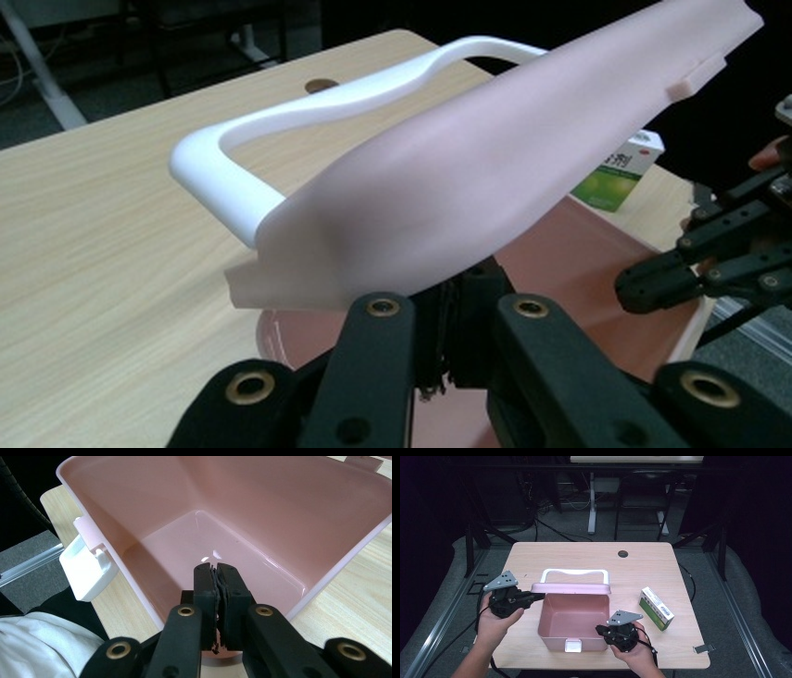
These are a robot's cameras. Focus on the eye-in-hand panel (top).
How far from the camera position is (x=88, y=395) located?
0.902 ft

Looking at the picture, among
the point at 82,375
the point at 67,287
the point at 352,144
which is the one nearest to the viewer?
the point at 82,375

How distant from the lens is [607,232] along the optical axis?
0.897ft

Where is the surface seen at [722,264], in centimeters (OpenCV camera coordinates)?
(17.6, 2.2, 21.8)

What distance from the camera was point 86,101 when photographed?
1.440m

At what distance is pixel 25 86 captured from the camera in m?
1.448

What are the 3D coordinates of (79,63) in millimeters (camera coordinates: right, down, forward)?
(-1235, -629, 1586)

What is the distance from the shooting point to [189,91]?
5.167 ft

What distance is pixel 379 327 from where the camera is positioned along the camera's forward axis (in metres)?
0.069

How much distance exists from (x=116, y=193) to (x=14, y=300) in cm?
12.3

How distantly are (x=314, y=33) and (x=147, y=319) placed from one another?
2.046 meters

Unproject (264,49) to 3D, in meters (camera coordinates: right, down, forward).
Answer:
(-0.589, -0.778, 1.821)

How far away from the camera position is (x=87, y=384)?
279 mm

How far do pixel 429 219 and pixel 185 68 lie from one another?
6.327ft

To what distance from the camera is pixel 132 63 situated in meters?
1.635

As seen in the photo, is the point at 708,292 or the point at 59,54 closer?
the point at 708,292

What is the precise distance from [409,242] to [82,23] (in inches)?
84.50

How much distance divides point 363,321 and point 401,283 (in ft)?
0.048

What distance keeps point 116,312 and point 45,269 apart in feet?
0.255

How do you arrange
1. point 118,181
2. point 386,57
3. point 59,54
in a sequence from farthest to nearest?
point 59,54 > point 386,57 > point 118,181

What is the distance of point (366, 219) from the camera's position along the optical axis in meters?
0.079

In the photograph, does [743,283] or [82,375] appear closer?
[743,283]
